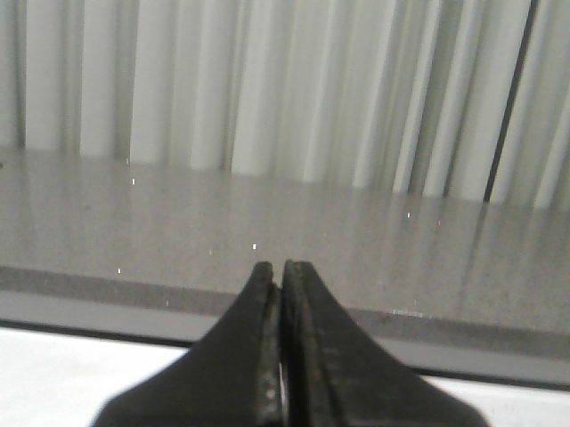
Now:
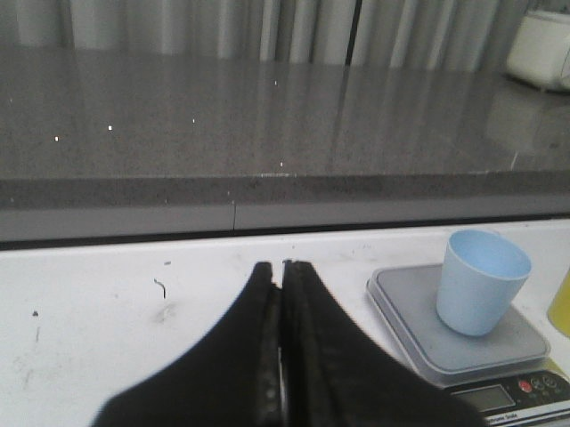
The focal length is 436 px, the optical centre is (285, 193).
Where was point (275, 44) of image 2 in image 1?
[409, 177]
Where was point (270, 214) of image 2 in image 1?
[399, 355]
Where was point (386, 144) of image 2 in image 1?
[534, 294]
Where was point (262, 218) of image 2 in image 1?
hidden
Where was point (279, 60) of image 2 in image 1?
[411, 191]
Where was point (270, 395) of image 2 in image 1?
on the gripper
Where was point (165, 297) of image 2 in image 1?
out of view
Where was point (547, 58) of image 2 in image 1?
out of view
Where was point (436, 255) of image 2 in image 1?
out of view
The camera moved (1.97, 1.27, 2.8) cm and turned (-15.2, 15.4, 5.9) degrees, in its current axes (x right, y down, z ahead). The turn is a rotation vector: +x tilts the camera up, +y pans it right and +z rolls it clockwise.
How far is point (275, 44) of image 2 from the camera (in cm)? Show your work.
Same point in image 1: (409, 177)
Lens distortion: small
Without the rotation = (409, 177) rotated by (15.2, -15.4, -5.9) degrees = (283, 53)
Parallax in y = 53 - 44 = 9 px, too small to triangulate
Depth by eye ≈ 115.8 cm
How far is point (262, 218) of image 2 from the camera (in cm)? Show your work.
Same point in image 1: hidden, so can't triangulate
Depth by eye ≈ 60.7 cm
